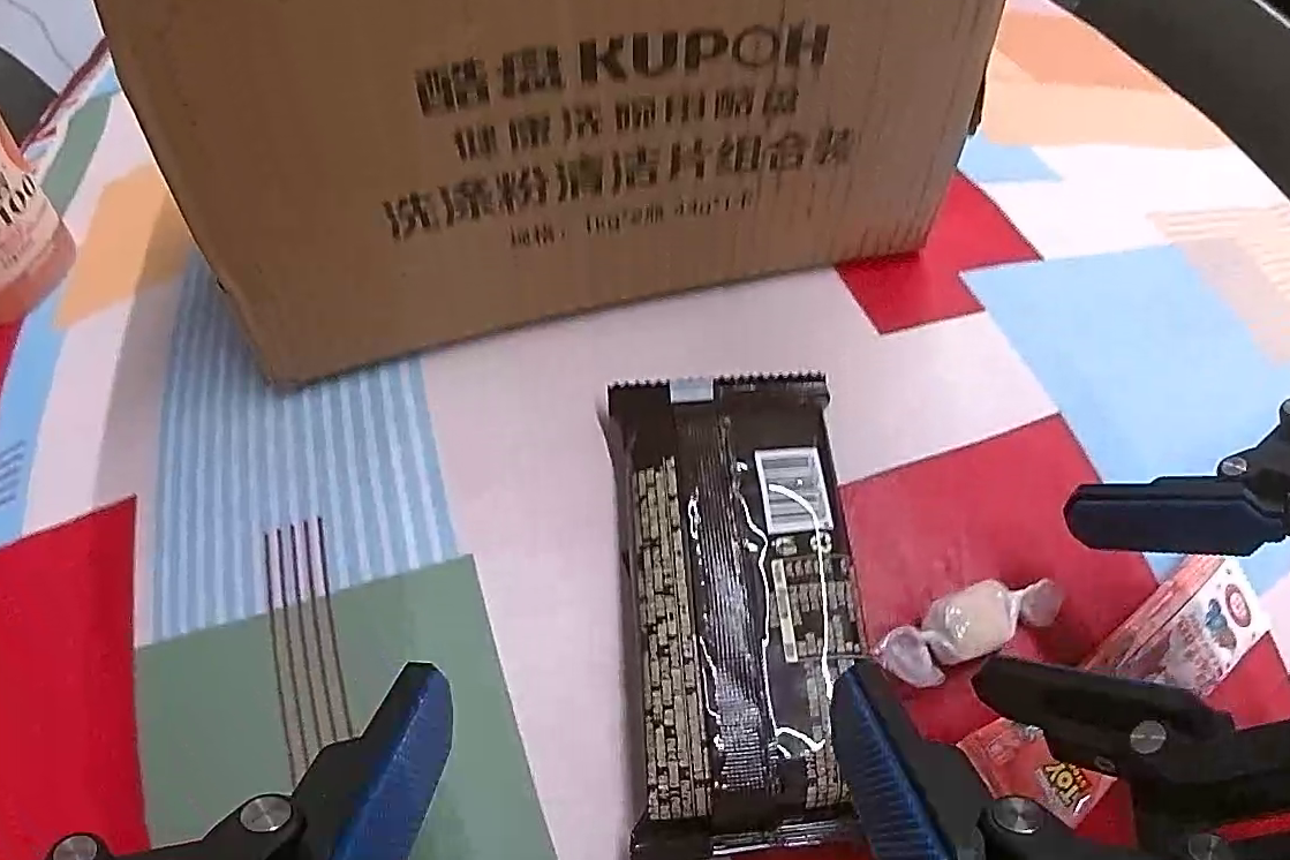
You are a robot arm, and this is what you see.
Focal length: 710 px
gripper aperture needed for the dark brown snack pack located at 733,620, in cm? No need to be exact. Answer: about 5 cm
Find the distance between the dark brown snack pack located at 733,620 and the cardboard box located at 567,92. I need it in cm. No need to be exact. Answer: about 13 cm
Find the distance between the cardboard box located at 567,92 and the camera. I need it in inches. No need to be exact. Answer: about 6 in
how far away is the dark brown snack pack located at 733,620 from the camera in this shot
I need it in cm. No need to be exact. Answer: about 16 cm
